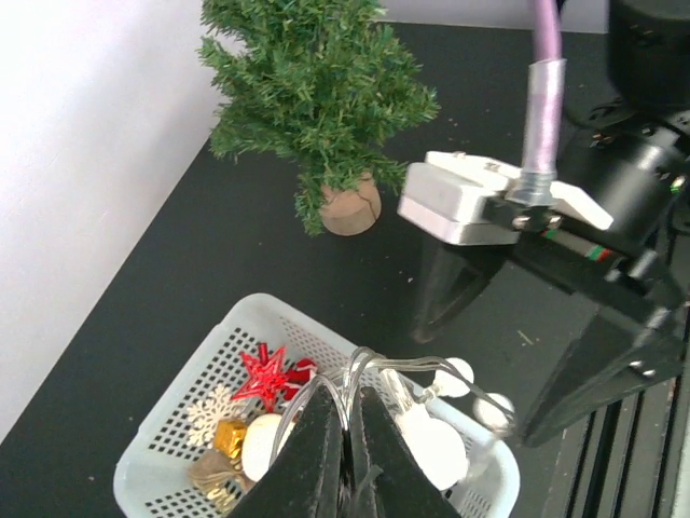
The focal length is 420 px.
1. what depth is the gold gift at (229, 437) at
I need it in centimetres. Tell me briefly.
Somewhere near 49.3 cm.
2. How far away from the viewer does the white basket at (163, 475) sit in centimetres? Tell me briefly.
I'd say 47.7 cm.
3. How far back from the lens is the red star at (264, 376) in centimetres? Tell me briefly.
About 52.8 cm from the camera.
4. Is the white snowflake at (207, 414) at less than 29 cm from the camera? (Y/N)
N
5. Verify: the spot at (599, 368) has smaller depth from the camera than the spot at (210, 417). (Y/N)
Y
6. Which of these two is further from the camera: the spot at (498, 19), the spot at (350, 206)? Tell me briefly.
Probably the spot at (498, 19).
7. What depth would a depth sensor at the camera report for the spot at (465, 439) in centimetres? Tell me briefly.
That's 39.0 cm.
